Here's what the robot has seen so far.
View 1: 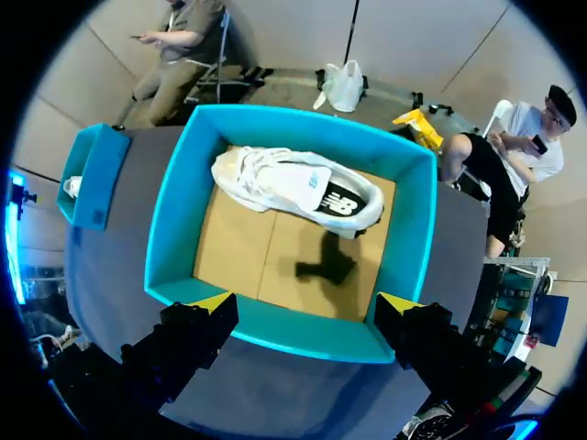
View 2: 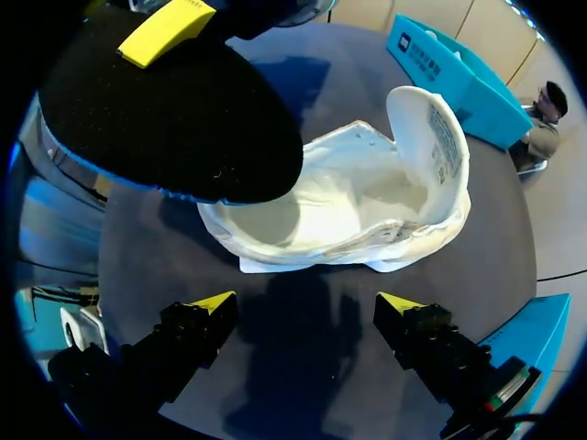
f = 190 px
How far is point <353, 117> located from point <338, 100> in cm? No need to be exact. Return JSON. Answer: {"value_cm": 5}
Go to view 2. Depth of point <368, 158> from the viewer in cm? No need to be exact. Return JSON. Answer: {"value_cm": 15}
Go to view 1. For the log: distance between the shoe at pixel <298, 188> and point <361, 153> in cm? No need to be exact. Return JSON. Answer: {"value_cm": 12}
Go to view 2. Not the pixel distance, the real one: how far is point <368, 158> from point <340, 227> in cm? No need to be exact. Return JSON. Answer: {"value_cm": 7}
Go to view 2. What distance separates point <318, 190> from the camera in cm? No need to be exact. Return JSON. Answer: {"value_cm": 18}
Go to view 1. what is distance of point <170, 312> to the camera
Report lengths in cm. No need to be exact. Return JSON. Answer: {"value_cm": 7}
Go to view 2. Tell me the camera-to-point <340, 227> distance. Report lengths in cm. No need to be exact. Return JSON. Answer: {"value_cm": 19}
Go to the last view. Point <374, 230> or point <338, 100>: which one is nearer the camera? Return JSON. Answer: {"value": "point <374, 230>"}
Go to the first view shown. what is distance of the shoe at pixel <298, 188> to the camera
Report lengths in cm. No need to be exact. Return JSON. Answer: {"value_cm": 25}
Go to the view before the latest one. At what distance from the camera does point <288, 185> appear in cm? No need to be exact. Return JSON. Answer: {"value_cm": 26}
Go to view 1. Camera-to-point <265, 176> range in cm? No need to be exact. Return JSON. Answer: {"value_cm": 27}
